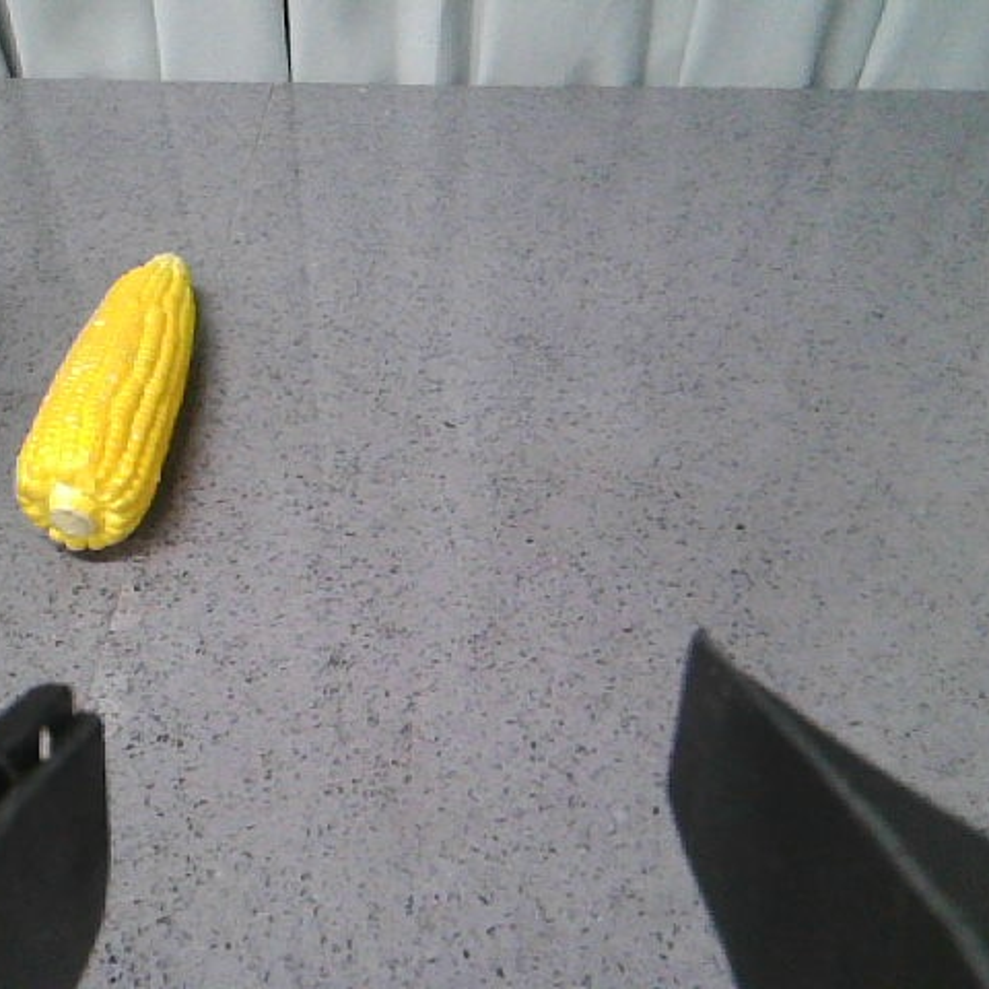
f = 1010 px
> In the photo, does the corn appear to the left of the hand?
yes
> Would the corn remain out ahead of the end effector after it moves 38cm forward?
no
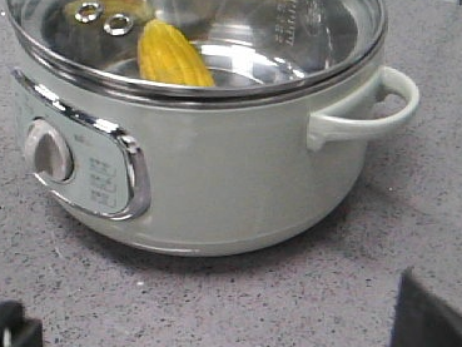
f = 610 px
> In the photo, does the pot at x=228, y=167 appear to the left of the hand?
no
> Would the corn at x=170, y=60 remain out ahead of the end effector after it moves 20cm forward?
yes
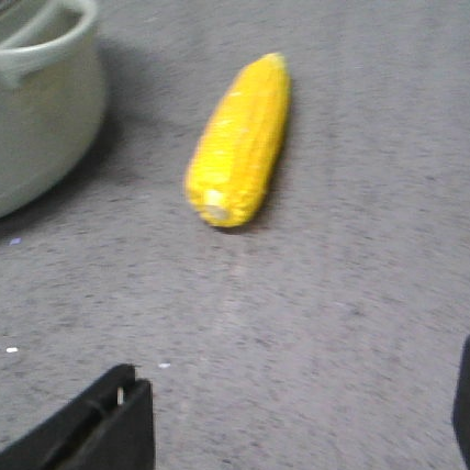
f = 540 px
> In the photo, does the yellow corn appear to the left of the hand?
yes
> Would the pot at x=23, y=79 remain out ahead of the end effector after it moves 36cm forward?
no
